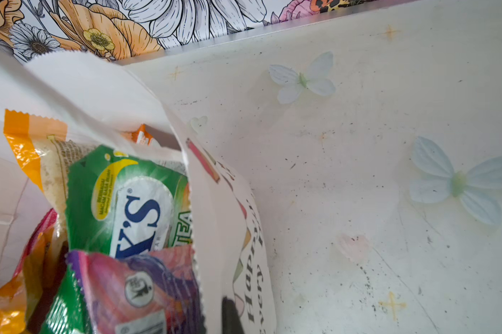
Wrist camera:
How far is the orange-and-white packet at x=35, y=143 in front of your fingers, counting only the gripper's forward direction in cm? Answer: approximately 6.9 cm
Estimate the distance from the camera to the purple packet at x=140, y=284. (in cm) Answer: approximately 9.0 cm
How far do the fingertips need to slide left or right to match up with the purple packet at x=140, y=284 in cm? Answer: 2.9 cm to the left
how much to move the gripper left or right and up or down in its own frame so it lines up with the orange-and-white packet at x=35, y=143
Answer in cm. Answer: 10.2 cm to the left, then 4.3 cm up
